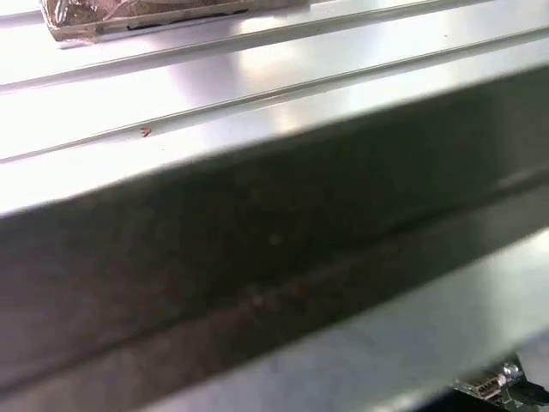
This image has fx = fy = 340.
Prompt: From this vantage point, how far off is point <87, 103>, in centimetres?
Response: 18.8 cm.

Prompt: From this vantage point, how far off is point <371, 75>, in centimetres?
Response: 22.8 cm.

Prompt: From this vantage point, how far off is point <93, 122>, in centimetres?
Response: 18.6 cm.

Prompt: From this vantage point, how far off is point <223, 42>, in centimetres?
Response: 21.0 cm.

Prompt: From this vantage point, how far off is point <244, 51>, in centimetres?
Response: 21.3 cm.

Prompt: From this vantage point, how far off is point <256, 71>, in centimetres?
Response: 21.2 cm.

